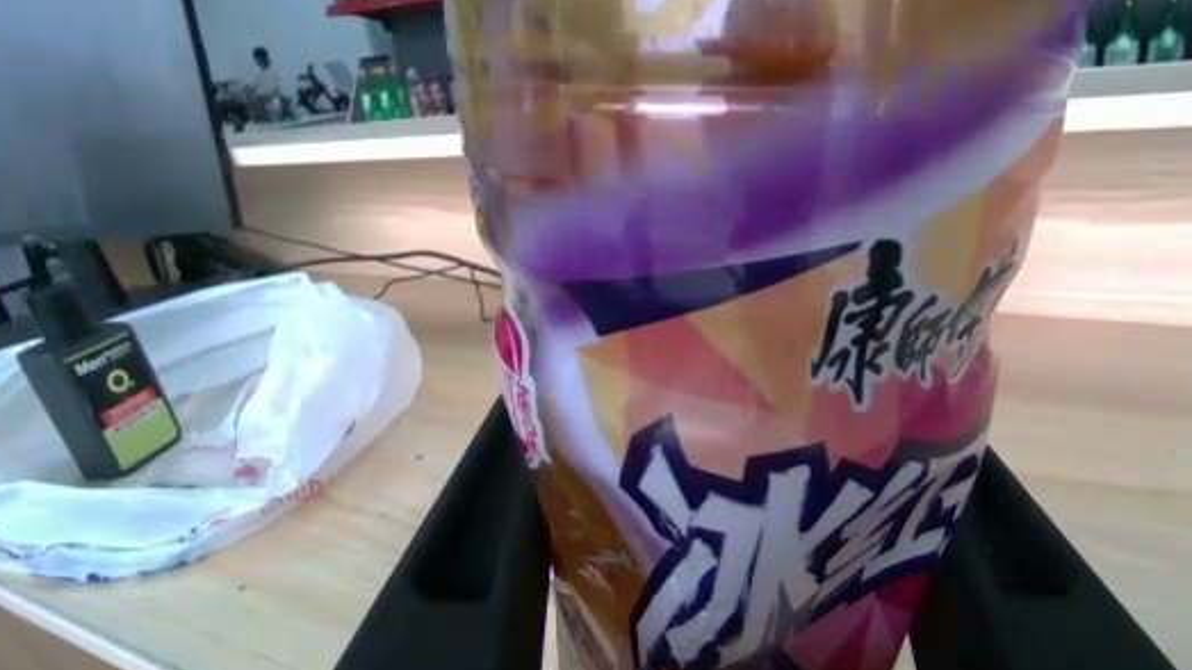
What's your best estimate of how long the bottle @ (x=85, y=368) is?
=> 13.2 cm
What is the Euclidean distance between the bottle @ (x=85, y=368) and the bag @ (x=308, y=395)?
=> 17.6 cm
